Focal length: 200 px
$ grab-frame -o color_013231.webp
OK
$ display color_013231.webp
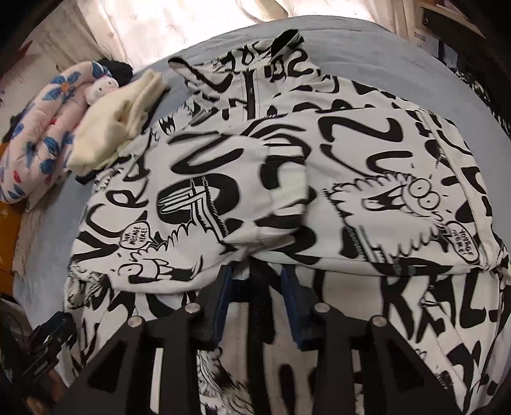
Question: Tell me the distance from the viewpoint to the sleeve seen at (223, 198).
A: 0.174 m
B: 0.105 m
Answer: A

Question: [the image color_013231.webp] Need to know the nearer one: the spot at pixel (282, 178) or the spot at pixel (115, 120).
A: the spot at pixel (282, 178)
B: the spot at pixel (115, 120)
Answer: A

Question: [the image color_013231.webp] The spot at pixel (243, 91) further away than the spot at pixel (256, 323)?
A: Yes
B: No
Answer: A

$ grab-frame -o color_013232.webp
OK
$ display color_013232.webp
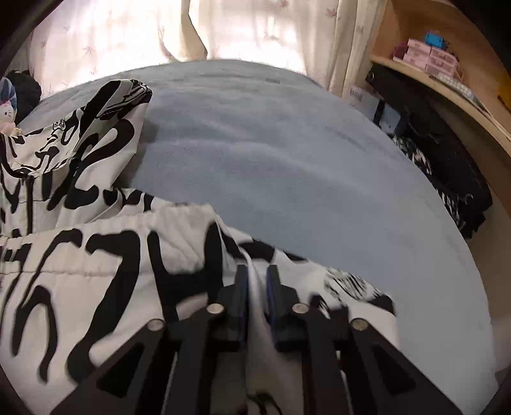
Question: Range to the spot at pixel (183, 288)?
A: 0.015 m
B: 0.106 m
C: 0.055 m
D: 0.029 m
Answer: B

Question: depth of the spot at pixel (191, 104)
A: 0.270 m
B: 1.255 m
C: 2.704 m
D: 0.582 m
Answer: A

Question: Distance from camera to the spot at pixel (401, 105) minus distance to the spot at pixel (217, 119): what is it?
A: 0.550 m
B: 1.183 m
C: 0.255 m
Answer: C

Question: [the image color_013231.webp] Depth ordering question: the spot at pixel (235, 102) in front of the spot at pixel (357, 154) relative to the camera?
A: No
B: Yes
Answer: A

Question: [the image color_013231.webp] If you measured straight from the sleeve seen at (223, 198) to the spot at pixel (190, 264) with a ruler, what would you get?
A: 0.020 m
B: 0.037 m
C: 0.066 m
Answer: C

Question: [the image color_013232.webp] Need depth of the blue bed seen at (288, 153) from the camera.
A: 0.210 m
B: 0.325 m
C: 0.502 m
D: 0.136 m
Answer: A

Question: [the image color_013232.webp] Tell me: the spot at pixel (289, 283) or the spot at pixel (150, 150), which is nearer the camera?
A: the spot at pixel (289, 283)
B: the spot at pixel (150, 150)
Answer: A

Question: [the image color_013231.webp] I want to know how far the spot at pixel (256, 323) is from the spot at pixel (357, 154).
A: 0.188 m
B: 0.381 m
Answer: A

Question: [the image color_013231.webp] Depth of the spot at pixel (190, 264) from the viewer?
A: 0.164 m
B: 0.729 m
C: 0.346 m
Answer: A

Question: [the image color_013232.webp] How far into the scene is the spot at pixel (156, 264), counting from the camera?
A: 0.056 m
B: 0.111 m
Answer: B

